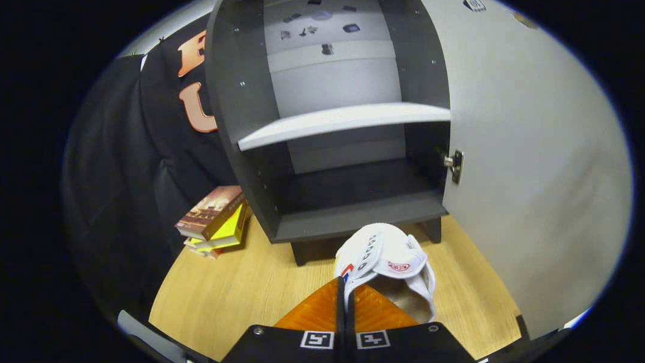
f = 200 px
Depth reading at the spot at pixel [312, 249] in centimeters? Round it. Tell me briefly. Approximately 45 cm.
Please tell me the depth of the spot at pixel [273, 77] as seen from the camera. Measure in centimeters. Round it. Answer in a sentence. That's 44 cm.
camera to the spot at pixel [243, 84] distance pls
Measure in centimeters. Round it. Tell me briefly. Somewhere near 29 cm.
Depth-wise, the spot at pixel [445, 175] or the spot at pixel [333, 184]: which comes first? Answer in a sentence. The spot at pixel [445, 175] is closer to the camera.
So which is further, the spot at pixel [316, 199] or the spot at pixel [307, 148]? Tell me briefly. Farther: the spot at pixel [307, 148]
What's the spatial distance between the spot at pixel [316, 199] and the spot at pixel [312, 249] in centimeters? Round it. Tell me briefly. About 14 cm.
